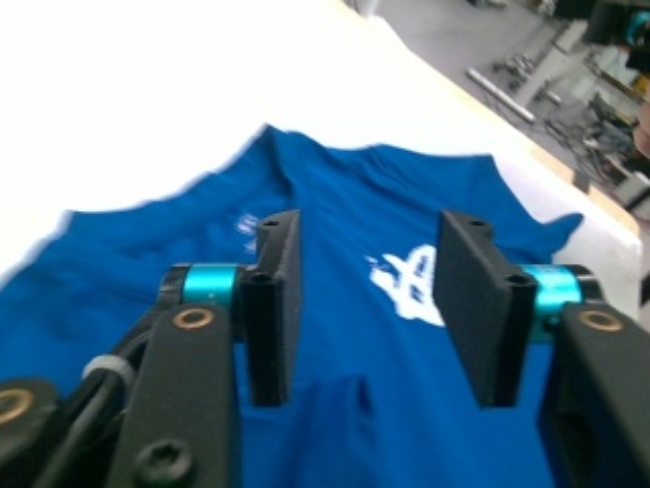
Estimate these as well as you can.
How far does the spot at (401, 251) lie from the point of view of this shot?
25.8 centimetres
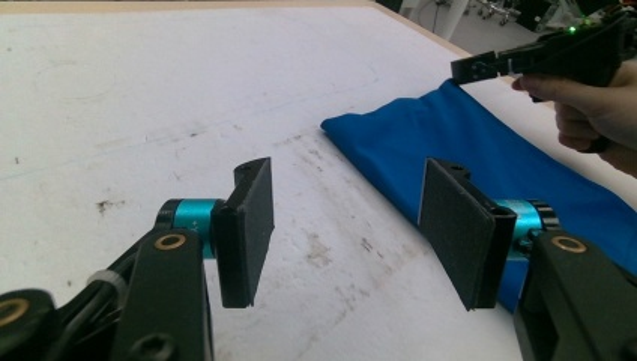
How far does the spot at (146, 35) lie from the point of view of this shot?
31.0 centimetres
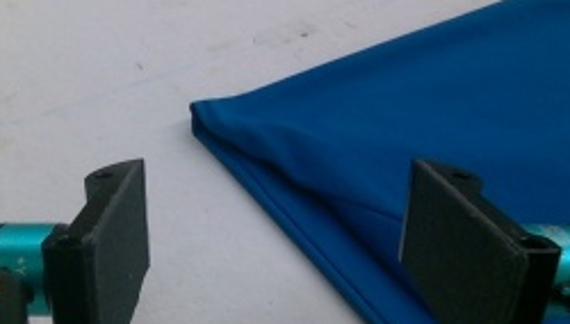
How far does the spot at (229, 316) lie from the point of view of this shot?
15.4 centimetres
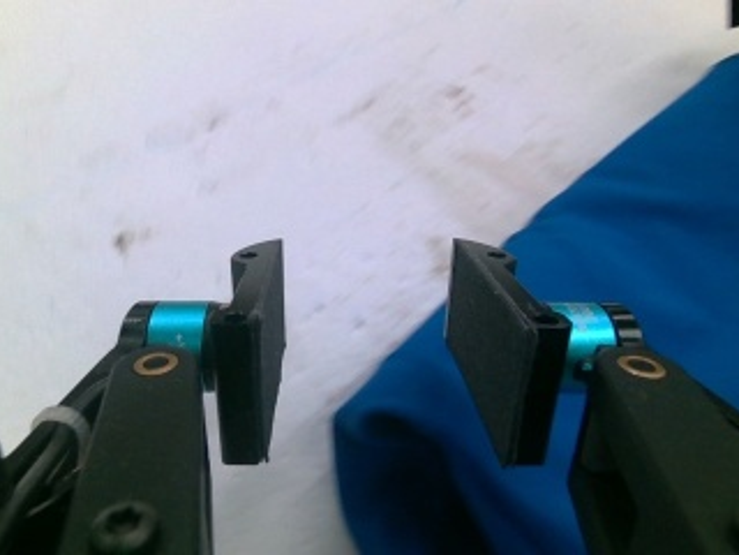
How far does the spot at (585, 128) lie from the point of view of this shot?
26.0 centimetres
